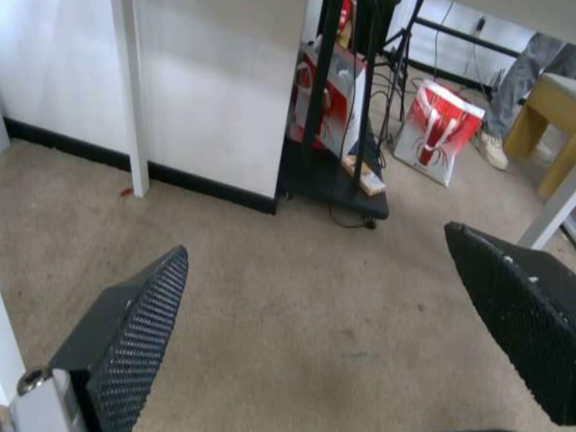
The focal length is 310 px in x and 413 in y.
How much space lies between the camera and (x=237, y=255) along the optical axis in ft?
3.034

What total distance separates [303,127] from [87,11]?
0.723 m

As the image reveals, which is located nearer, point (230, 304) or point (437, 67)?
point (230, 304)

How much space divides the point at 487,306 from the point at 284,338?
28.77 inches

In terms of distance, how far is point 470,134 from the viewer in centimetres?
137.8

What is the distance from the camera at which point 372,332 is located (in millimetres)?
865

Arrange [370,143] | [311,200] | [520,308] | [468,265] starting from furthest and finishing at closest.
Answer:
[370,143], [311,200], [468,265], [520,308]

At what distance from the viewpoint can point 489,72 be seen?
2695 mm

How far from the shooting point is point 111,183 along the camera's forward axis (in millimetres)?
987

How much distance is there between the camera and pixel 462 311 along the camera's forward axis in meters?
1.000

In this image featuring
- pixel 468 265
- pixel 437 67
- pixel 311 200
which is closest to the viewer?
pixel 468 265

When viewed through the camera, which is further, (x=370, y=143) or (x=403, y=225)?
(x=370, y=143)

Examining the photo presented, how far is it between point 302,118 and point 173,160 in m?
0.476

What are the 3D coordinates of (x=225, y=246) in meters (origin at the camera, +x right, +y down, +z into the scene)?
(-0.186, 0.071, 0.936)

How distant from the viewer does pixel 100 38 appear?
33.75 inches

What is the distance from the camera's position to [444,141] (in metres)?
1.418

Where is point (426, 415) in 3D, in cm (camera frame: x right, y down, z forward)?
(33.8, 36.5, 74.6)

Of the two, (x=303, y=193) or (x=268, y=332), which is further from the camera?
(x=303, y=193)

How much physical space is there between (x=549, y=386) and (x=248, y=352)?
0.718m

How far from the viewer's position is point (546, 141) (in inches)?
87.43

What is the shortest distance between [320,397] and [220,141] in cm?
62.2

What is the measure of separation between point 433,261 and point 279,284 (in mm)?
605

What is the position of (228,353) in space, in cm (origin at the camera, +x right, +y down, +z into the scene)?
(-13.8, 24.4, 72.9)
